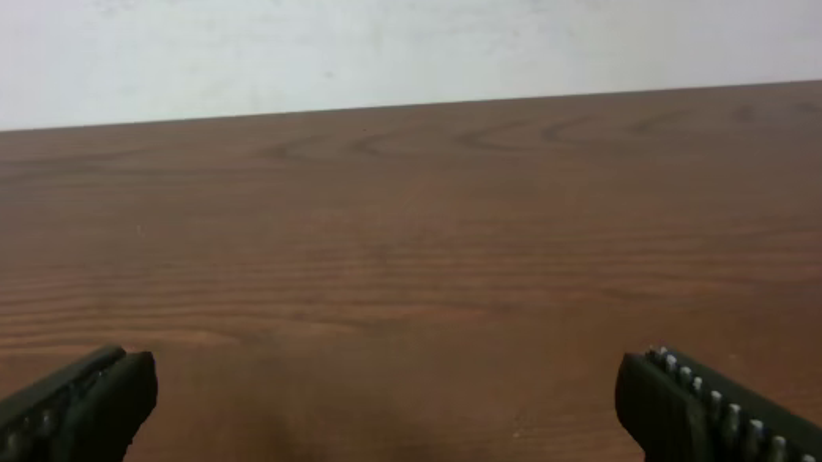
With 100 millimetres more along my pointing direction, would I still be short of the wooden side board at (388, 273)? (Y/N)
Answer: Y
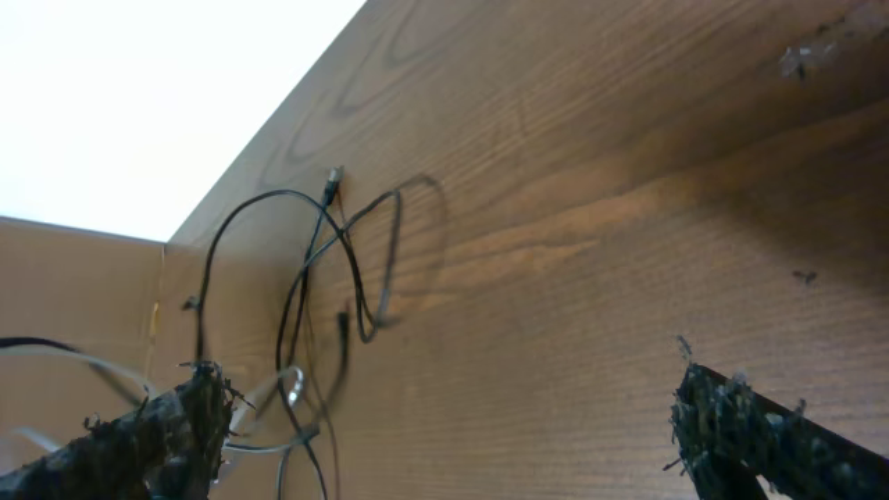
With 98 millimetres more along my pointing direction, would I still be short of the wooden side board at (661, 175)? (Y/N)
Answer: Y
